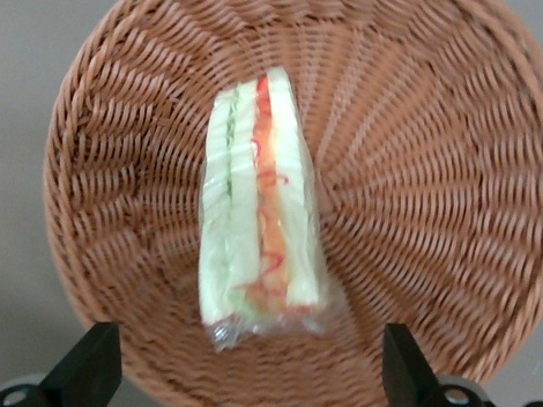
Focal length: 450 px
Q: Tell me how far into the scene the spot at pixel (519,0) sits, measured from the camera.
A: 26.4 cm
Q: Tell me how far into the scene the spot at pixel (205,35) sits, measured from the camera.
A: 26.1 cm
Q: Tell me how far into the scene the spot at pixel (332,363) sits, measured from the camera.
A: 29.9 cm
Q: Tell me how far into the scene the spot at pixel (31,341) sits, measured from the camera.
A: 34.0 cm
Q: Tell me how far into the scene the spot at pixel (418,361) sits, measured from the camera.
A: 12.1 cm
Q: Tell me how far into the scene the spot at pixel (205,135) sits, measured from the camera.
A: 28.5 cm
